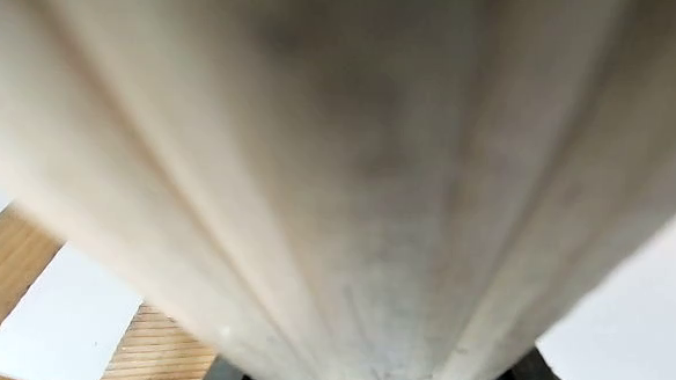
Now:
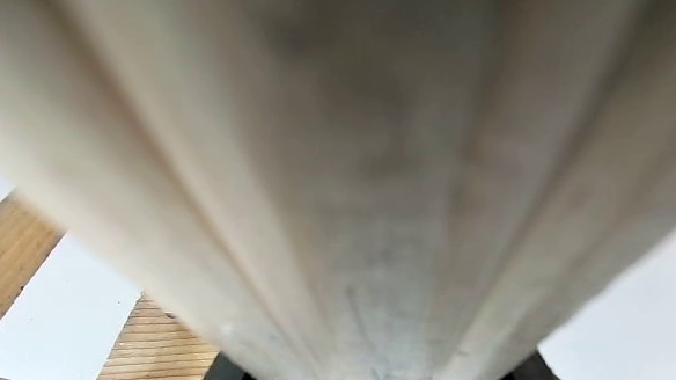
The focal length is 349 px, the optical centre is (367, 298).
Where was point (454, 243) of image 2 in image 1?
moved
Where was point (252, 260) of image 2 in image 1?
moved
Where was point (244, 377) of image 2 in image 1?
on the gripper
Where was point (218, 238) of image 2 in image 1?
moved
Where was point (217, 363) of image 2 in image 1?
on the gripper
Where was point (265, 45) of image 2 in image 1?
moved
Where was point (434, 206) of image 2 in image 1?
moved
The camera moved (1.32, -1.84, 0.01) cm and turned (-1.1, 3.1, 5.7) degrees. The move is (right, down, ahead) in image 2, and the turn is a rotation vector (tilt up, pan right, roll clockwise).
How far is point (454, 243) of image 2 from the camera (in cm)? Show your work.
Match in image 1: it moved, so can't triangulate
Depth: about 4.3 cm
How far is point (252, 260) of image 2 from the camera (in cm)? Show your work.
Match in image 1: it moved, so can't triangulate
Depth: about 4.5 cm
